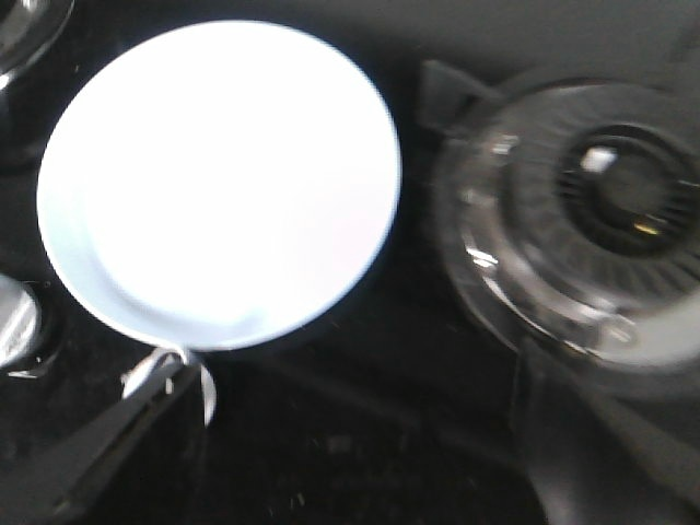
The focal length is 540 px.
The real-world distance between the surface at column 217, row 241 and the surface at column 228, row 327 is approximately 49 millimeters.
The estimated depth of the surface at column 135, row 369 from the camera is 267 millimeters.
The camera sees the surface at column 480, row 196 at a depth of 282 millimeters.
As far as I can tell, the surface at column 511, row 440 is 250 millimeters from the camera.
The distance from the camera to the surface at column 342, row 132 is 292 millimeters.
The estimated distance from the surface at column 135, row 369 to the surface at column 511, row 440 is 183 millimeters.
